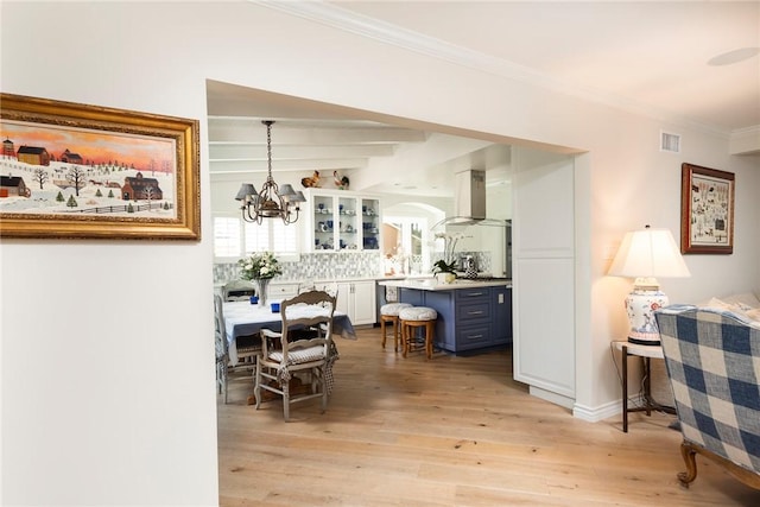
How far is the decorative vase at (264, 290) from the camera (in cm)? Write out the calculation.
Edges: (264, 278), (260, 305)
Physical size ≈ 29.2 cm
Size in the image = √((264 − 260)² + (305 − 278)²) = 27 px
Focal length ≈ 400 px
Depth = focal length × physical size / size in the image = 400 × 29.2 / 27 = 432.6 cm
